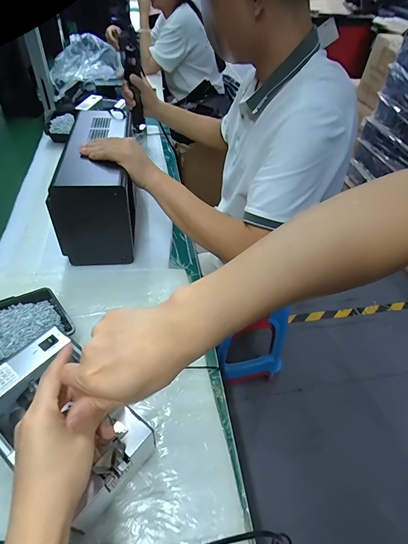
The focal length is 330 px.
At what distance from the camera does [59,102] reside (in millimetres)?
1164

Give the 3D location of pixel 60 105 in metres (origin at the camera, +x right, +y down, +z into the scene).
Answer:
(-0.512, -0.594, 1.166)

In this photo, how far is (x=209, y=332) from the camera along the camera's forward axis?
0.26 metres

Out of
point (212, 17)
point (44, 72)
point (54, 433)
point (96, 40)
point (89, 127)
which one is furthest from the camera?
point (96, 40)

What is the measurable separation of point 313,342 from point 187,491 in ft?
3.89

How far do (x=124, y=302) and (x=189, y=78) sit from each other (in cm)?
167.2

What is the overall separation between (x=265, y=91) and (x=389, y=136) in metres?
1.62

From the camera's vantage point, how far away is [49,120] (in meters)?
1.08

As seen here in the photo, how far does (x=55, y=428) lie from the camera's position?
0.927ft

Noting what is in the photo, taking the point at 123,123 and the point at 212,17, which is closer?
the point at 212,17

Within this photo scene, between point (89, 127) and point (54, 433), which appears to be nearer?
point (54, 433)

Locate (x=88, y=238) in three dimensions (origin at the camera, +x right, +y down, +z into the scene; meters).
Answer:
(-0.231, -0.067, 0.658)

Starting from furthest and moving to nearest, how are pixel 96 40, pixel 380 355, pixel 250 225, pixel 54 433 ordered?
pixel 380 355
pixel 96 40
pixel 250 225
pixel 54 433

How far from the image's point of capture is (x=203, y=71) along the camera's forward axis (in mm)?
1826

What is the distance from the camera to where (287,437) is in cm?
132.1

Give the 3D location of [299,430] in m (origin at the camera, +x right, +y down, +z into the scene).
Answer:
(0.388, 0.645, 1.333)

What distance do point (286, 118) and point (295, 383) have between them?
110.9 cm

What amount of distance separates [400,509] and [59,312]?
4.548ft

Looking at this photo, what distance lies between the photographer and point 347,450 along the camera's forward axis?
1312 millimetres

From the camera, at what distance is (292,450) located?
4.293ft

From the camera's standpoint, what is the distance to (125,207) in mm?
613

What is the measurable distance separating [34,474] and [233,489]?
10.92 inches

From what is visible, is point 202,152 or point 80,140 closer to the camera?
point 80,140
